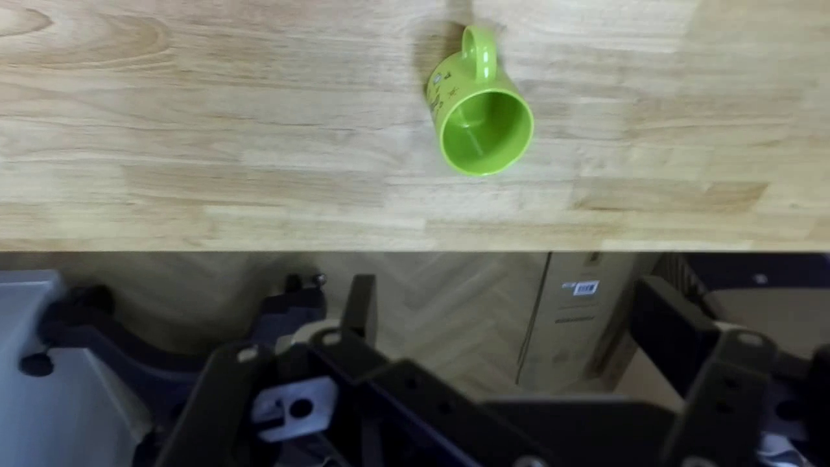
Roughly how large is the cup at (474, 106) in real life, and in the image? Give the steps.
True span ≈ 12.1 cm
Edges: (450, 56), (504, 169)
Apparent span = √((504 - 450)² + (169 - 56)²) = 125 px
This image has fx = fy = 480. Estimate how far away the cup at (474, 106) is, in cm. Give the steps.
Distance from the camera = focal length · true span / apparent span = 480 · 12.1 / 125 = 46.5 cm
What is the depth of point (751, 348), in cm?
11.2
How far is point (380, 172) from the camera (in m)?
0.547
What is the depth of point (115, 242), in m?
0.564
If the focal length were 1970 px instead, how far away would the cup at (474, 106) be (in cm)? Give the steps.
Distance from the camera = focal length · true span / apparent span = 1970 · 12.1 / 125 = 190.7 cm
